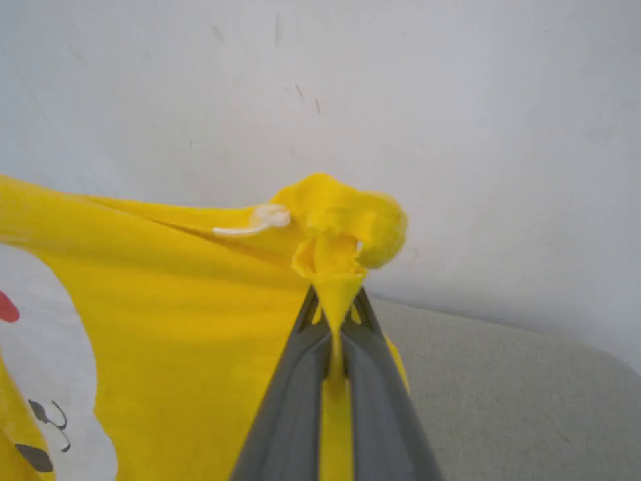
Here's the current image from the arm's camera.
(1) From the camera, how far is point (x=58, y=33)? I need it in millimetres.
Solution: About 400 millimetres
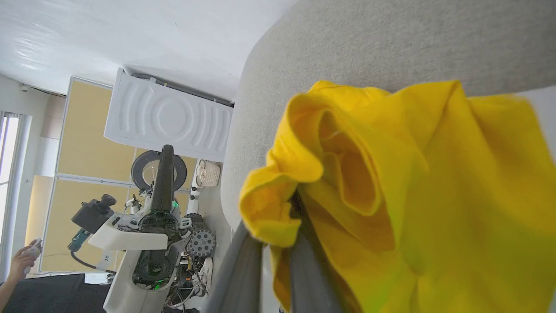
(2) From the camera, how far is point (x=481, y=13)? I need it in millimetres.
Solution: About 106 millimetres
